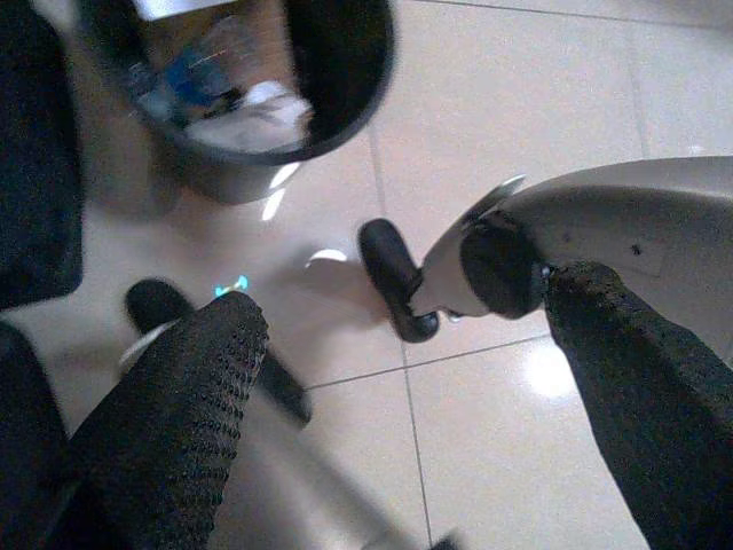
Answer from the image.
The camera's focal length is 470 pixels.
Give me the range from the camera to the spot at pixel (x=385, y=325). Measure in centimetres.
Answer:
63.8cm
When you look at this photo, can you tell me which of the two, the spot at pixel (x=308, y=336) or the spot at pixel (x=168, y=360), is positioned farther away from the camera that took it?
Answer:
the spot at pixel (x=308, y=336)
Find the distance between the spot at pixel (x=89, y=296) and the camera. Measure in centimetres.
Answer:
51.5cm
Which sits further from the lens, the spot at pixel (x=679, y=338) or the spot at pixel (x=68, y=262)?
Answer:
the spot at pixel (x=68, y=262)
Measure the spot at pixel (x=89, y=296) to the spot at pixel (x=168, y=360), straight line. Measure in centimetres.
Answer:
52.4cm
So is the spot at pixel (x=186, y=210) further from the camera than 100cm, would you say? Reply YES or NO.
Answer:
NO
